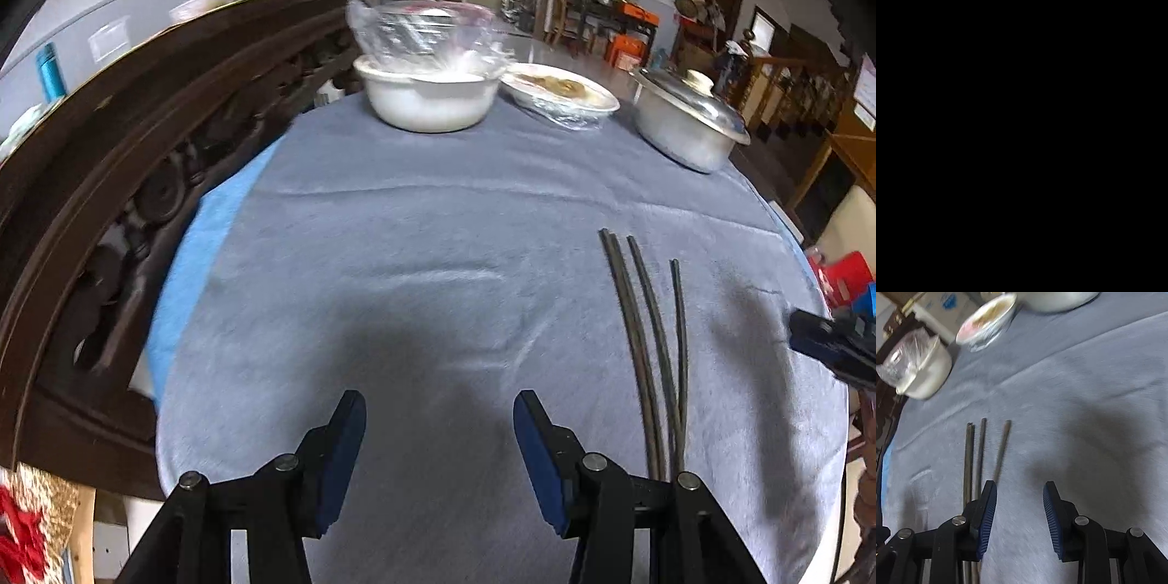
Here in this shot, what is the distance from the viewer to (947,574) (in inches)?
1.76

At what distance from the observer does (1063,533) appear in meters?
0.073

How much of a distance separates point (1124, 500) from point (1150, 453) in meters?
0.050

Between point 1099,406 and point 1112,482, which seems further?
point 1099,406

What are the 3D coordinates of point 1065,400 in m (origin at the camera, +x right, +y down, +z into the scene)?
(0.053, -0.045, 0.216)

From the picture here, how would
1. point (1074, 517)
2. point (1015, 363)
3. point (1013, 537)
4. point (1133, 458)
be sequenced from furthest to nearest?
1. point (1015, 363)
2. point (1013, 537)
3. point (1133, 458)
4. point (1074, 517)

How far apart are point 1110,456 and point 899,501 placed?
430 millimetres

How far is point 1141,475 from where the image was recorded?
0.461 ft

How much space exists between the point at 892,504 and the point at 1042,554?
1.297 ft

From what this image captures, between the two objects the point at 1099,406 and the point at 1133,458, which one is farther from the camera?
the point at 1099,406

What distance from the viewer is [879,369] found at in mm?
366

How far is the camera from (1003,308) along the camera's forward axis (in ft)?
1.282

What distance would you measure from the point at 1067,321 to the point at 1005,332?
0.153 meters

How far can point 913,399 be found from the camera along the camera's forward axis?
511 millimetres

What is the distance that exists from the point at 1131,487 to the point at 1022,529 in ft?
0.389

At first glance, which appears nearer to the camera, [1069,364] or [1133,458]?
[1133,458]

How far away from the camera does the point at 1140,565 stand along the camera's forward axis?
1.83 inches

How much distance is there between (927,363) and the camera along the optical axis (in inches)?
14.02

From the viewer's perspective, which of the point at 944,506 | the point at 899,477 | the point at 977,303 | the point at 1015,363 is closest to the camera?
the point at 944,506

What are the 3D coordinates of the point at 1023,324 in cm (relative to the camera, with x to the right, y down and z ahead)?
(0.4, -24.3, 34.2)

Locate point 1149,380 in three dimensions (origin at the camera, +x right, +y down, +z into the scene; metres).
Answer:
(0.144, -0.065, 0.165)

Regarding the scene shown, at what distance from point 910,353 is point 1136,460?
1.489 ft

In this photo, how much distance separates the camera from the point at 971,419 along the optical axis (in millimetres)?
297
